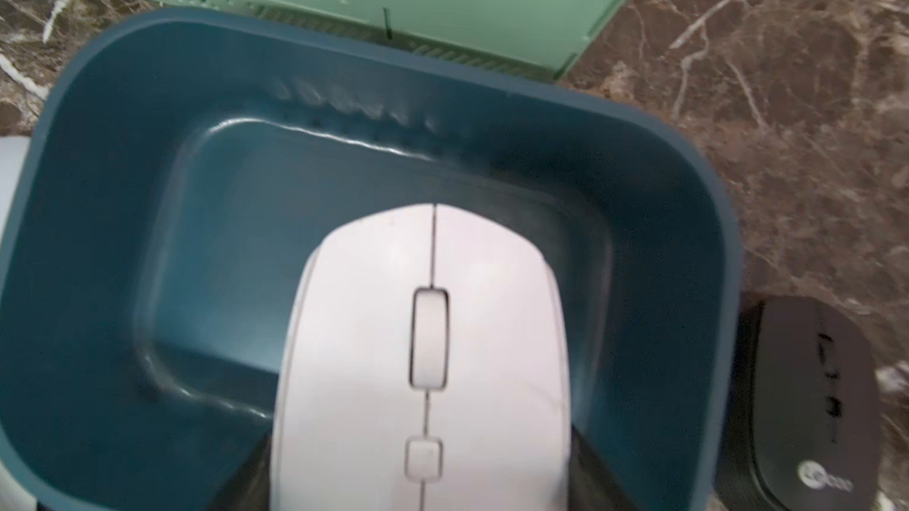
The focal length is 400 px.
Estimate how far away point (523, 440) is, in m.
0.073
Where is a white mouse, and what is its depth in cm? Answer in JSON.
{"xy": [422, 438], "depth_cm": 7.2}
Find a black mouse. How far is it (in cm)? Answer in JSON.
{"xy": [799, 455], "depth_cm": 16.1}
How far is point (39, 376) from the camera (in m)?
0.141
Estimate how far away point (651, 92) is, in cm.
20.5
